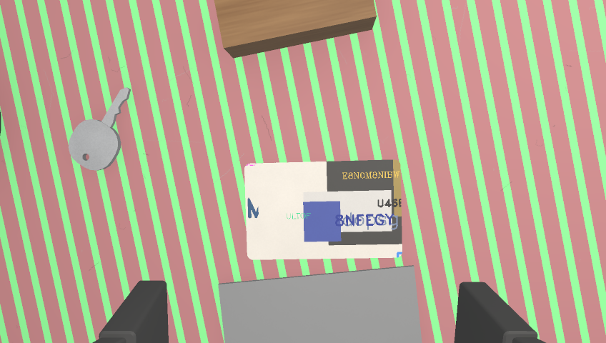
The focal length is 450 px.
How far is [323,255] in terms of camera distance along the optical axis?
252mm

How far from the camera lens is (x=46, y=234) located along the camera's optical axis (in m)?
0.262

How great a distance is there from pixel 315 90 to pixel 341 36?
0.032 meters

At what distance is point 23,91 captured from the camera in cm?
25.9

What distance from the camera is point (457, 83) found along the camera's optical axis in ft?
0.805

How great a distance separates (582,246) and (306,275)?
150mm

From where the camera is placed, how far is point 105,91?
10.10 inches

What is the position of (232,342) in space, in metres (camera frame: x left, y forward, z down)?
(0.040, 0.256, 0.096)

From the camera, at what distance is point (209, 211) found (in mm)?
256

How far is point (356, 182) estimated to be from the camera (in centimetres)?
25.0

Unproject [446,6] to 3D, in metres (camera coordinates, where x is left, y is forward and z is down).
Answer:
(-0.077, 0.244, -0.089)

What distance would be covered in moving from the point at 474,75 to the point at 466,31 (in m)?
0.024

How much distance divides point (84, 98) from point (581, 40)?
10.75 inches

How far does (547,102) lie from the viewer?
243 millimetres
